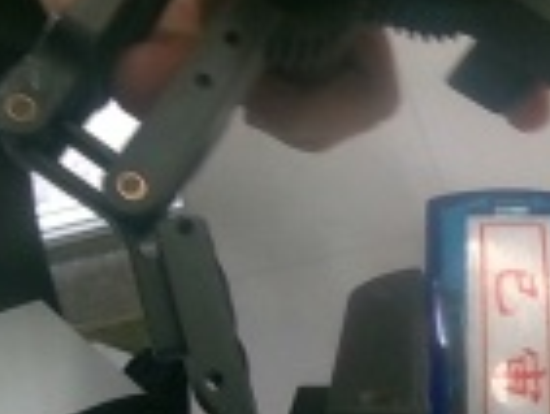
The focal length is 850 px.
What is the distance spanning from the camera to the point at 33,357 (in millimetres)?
372

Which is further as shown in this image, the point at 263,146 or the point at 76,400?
the point at 263,146

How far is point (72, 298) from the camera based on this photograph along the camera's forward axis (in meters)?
1.32

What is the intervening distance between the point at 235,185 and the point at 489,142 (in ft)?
0.36

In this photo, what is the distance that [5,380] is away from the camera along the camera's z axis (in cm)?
35.8

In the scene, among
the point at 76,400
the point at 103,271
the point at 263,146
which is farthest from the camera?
the point at 103,271

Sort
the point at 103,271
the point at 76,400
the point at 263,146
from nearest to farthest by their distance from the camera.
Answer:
the point at 76,400, the point at 263,146, the point at 103,271

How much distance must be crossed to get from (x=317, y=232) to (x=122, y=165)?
19.1 cm

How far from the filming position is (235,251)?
345 mm

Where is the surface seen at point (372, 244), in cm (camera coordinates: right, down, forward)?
(3.9, 1.5, 33.0)

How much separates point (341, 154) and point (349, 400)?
0.30m

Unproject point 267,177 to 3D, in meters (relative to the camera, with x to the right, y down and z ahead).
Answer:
(-0.002, -0.012, 0.373)

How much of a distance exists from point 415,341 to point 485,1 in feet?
0.35

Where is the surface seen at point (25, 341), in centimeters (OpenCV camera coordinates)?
(-10.4, 5.9, 38.3)

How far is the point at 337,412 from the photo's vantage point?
7.5 cm

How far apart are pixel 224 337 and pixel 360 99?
0.266ft

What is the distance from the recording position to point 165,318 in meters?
0.16

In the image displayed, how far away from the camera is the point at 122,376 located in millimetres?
364

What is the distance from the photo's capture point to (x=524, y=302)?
0.278 ft

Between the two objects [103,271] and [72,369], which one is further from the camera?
[103,271]

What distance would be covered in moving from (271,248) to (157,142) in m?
0.18

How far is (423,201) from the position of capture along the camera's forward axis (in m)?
0.34
